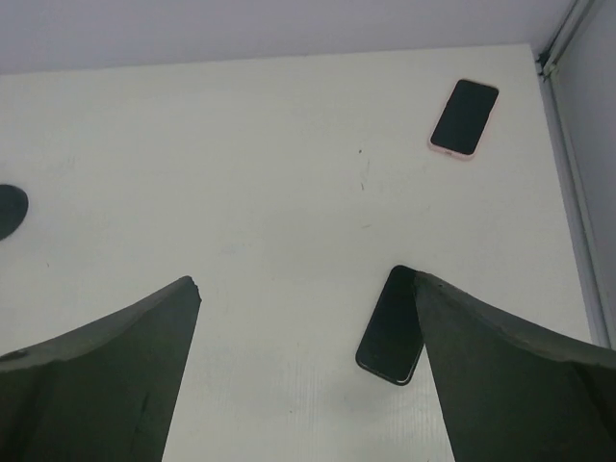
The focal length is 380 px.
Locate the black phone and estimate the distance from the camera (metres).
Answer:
(391, 332), 0.499 metres

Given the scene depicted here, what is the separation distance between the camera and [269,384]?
1.642 ft

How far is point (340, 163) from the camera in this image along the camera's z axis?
61.1 centimetres

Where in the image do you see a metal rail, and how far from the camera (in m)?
(568, 192), 0.557 m

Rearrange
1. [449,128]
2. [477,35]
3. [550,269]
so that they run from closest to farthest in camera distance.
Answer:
[550,269] < [449,128] < [477,35]

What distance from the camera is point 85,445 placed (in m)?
0.07

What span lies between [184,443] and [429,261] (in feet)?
1.35

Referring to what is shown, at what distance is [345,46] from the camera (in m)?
0.69

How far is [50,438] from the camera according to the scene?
66mm

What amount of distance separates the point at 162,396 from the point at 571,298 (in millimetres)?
541

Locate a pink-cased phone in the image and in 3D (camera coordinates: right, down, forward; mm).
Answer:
[463,117], at (249, -191, 602)

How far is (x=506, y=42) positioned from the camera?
65.8cm

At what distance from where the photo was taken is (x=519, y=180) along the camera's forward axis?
0.56 metres

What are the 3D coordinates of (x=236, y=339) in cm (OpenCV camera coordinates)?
(-10.3, 14.5, 52.8)

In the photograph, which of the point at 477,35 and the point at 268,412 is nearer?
the point at 268,412

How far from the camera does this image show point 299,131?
0.64 m

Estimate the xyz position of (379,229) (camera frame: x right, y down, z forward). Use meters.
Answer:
(0.105, -0.010, 0.560)

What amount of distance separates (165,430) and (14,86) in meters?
0.96

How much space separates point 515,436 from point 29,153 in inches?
34.57

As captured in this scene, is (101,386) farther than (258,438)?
No
